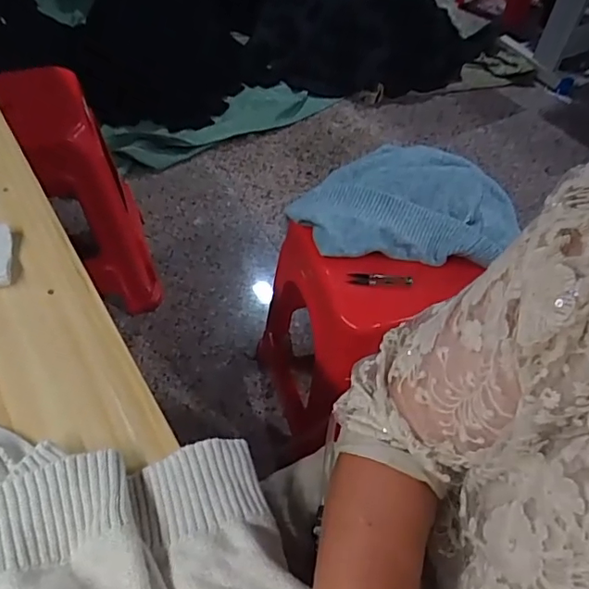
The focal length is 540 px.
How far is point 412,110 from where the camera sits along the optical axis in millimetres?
2131

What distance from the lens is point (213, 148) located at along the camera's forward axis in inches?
72.25

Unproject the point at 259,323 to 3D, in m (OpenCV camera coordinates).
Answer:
(-0.091, 0.076, 1.402)

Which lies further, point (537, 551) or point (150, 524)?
point (150, 524)

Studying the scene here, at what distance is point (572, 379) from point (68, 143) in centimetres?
107.2

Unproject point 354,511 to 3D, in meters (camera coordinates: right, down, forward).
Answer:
(0.037, 0.134, 0.332)

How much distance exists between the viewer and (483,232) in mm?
882

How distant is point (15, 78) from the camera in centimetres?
110.5

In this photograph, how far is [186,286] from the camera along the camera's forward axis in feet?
4.866

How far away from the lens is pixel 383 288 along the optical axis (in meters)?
0.848

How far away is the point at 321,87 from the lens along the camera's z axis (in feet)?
7.088

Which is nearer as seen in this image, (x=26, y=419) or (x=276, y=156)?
(x=26, y=419)

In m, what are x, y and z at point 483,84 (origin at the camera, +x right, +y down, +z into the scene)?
(0.813, -0.900, 2.307)

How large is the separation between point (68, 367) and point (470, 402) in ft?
1.166

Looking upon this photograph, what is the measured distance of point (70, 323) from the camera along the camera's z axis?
510 millimetres

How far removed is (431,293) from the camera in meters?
0.837

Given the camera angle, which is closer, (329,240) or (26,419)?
(26,419)

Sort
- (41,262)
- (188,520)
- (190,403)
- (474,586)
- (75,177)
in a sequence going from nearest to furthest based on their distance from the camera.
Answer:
(474,586)
(188,520)
(41,262)
(75,177)
(190,403)

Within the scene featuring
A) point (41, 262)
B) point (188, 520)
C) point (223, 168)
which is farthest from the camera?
point (223, 168)

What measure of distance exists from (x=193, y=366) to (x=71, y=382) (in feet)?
2.770

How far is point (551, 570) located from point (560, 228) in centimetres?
16.2

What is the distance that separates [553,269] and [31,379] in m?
0.430

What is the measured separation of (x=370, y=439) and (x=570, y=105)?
7.583 ft
